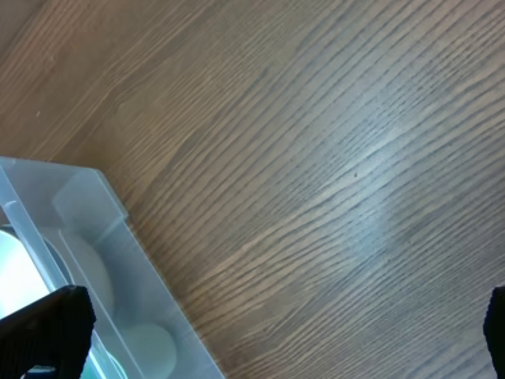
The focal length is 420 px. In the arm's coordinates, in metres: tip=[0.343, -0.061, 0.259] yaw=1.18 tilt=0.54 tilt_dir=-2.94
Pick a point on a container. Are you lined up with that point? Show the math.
Container: pixel (51, 202)
Where the gripper would land: (385, 204)
Offset right in the image ≈ -0.289 m
Offset up in the image ≈ -0.004 m
Image right, in the arm's axes = (cos(yaw), sin(yaw)) = (cos(1.18), sin(1.18)) = (0.381, 0.925)
Image up, in the arm's axes = (-sin(yaw), cos(yaw)) = (-0.925, 0.381)
Move = offset right * image right + offset up * image up = -0.289 * (0.381, 0.925) + (-0.004) * (-0.925, 0.381) = (-0.106, -0.269) m
Goal = tip + move = (0.343, -0.061) + (-0.106, -0.269) = (0.237, -0.330) m
Distance to move = sqrt((-0.106)^2 + (-0.269)^2) = 0.289 m
Lined up (within 0.02 m)? 0.289 >= 0.02, so no
